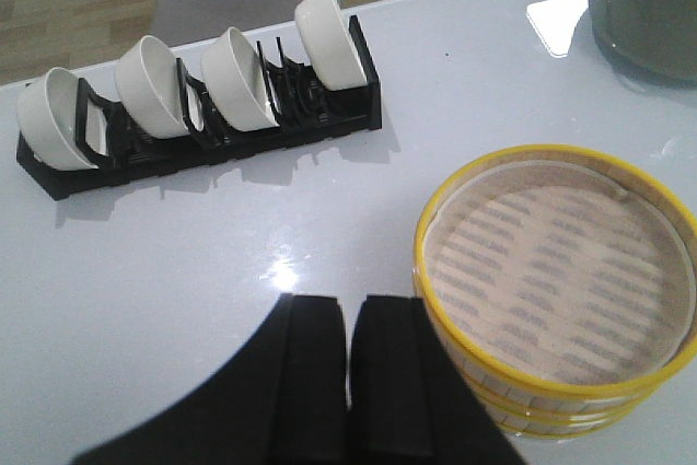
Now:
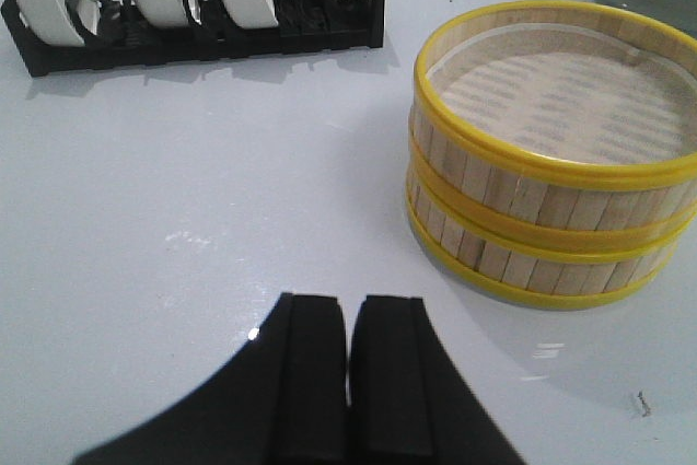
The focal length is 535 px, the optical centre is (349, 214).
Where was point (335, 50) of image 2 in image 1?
[336, 137]
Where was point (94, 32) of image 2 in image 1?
[103, 152]
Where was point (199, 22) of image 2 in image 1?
[201, 128]
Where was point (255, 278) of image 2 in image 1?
hidden
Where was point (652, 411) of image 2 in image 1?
out of view
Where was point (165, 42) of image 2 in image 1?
[174, 152]
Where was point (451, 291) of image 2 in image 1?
hidden
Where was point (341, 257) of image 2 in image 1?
hidden
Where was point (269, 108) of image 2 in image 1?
[280, 218]
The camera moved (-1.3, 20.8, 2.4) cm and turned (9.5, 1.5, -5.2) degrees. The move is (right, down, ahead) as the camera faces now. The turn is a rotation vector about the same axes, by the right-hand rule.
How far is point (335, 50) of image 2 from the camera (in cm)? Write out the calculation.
Same point in image 1: (336, 137)
Lens distortion: small
Without the rotation = (336, 137) rotated by (-9.5, -1.5, 5.2) degrees = (325, 225)
Disparity in y = 225 − 50 = 175 px
Pixels from centre = 225 − 214 = 11 px
Depth = (focal length × move down − pixels from centre × move ahead) / disparity = (535 × 20.8 − 11 × 2.4) / 175 = (11128 − 26.4) / 175 = 11101.6 / 175 = 63.4 cm
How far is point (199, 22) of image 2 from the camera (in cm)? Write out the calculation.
Same point in image 1: (201, 128)
Lens distortion: small
Without the rotation = (201, 128) rotated by (-9.5, -1.5, 5.2) degrees = (192, 203)
Disparity in y = 203 − 22 = 181 px
Pixels from centre = 203 − 214 = -11 px
Depth = (focal length × move down − pixels from centre × move ahead) / disparity = (535 × 20.8 − (-11) × 2.4) / 181 = (11128 − (-26.4)) / 181 = 11154.4 / 181 = 61.6 cm
